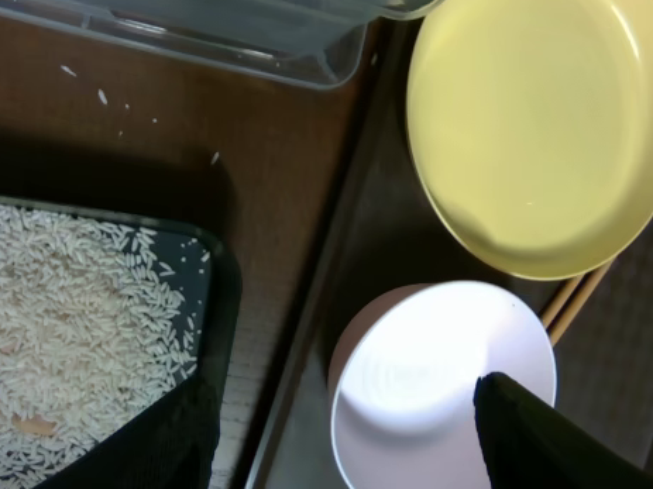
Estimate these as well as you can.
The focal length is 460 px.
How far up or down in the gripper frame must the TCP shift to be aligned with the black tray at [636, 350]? 14 cm down
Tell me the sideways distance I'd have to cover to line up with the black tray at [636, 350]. 20 cm to the right
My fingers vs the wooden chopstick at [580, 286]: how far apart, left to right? 15 cm to the right
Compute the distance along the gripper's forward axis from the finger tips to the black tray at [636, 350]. about 18 cm
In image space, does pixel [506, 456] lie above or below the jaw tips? below
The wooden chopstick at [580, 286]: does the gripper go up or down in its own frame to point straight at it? down
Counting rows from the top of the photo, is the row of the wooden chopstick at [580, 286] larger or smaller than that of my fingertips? smaller
